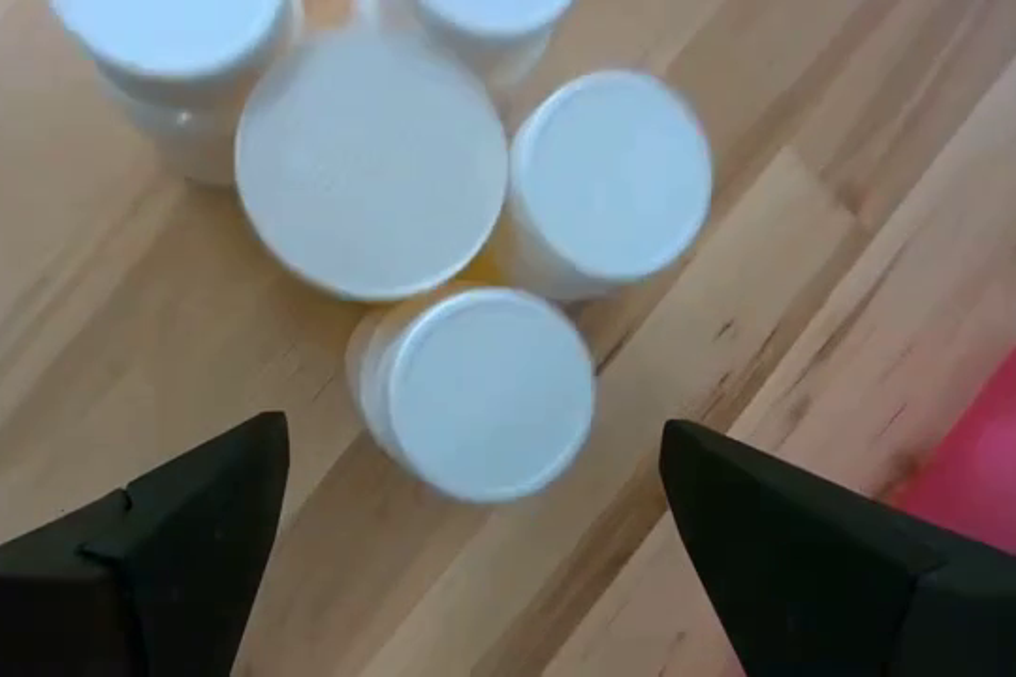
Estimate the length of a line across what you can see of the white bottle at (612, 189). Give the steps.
Physical span ~ 3.6 cm
Edges: (510, 167), (707, 210)
Apparent span = sqrt((707 - 510)**2 + (210 - 167)**2) = 202 px
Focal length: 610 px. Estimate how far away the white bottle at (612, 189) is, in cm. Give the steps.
Distance = focal length * physical span / apparent span = 610 * 3.6 / 202 = 10.9 cm
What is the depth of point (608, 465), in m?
0.18
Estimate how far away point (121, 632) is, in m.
0.06
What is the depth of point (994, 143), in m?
0.20
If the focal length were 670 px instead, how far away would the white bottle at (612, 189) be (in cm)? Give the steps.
Distance = focal length * physical span / apparent span = 670 * 3.6 / 202 = 11.9 cm
